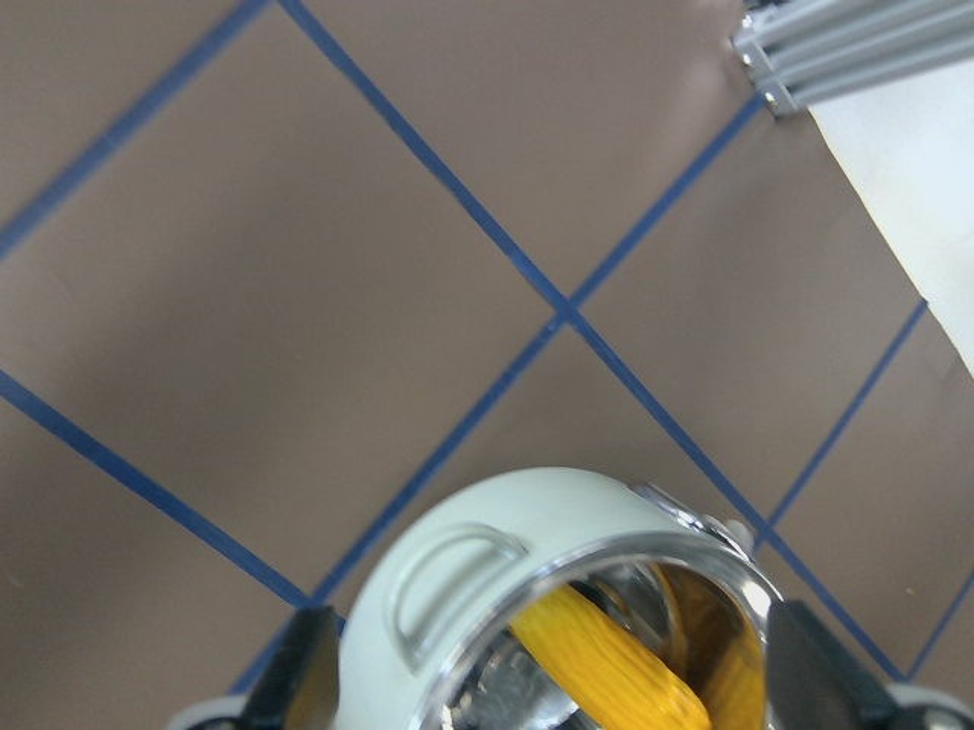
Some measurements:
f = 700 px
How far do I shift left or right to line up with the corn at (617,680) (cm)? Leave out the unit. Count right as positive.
5.6
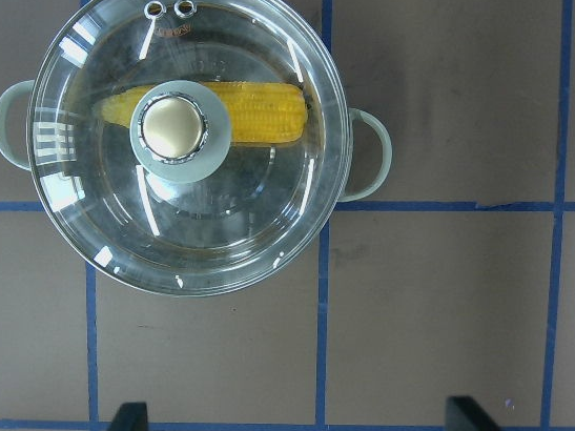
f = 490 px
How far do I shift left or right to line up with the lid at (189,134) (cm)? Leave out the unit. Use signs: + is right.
-5.5
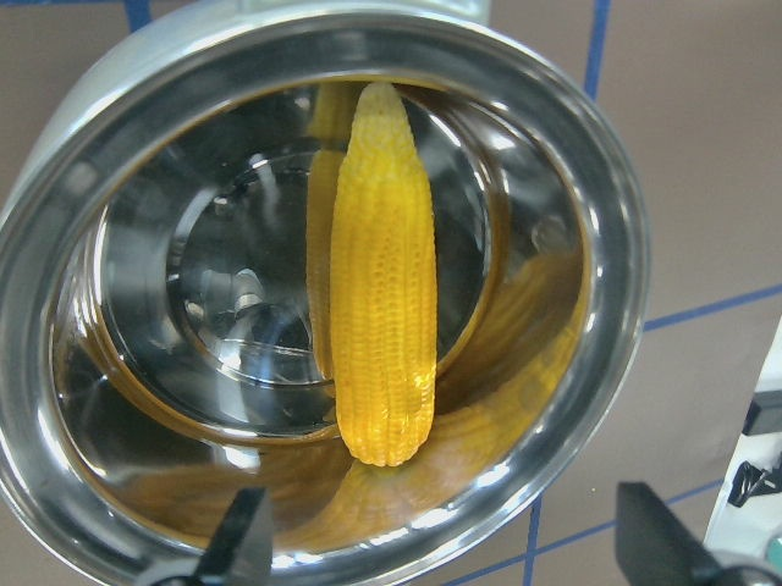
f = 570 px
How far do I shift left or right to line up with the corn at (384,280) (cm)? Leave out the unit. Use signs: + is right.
-1.7
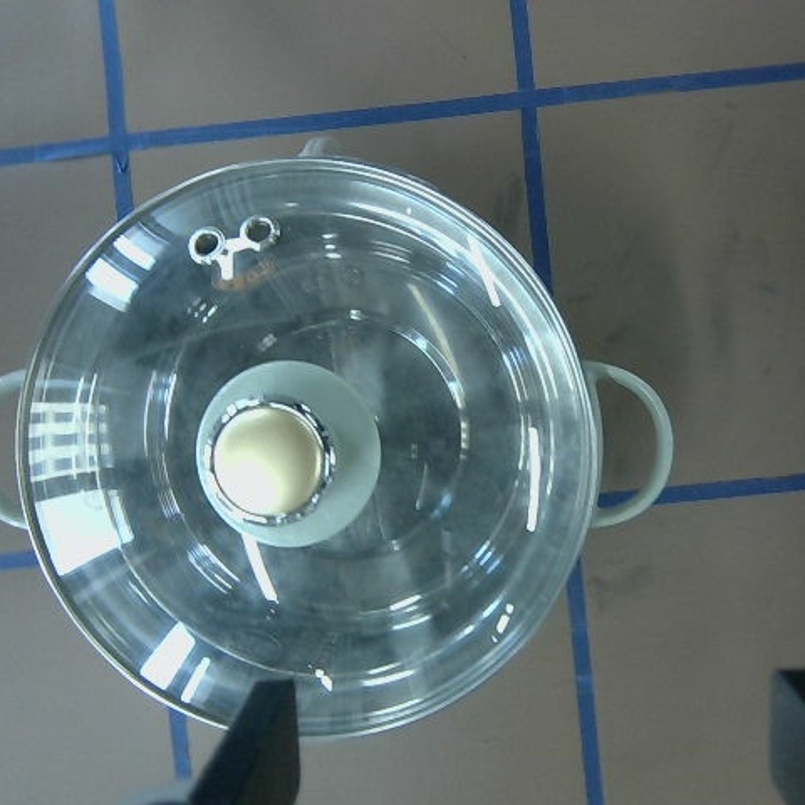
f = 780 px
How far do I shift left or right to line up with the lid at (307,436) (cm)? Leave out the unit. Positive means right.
-6.8
